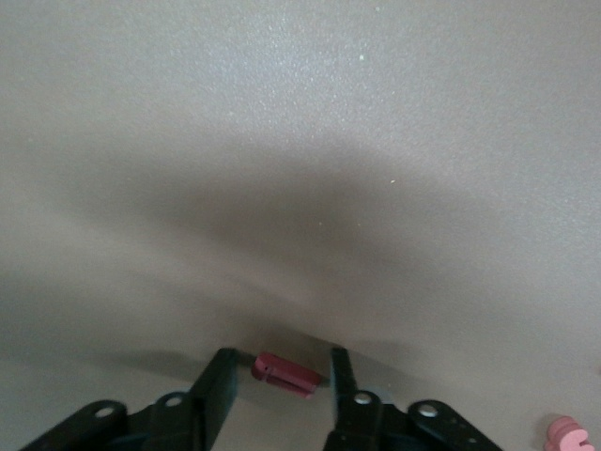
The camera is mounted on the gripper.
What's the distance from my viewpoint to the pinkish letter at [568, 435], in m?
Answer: 0.159
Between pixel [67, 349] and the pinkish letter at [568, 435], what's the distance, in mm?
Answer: 219
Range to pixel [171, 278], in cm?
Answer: 14.4
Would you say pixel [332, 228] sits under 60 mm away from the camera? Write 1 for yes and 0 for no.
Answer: 0
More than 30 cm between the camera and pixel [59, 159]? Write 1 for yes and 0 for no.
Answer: 0
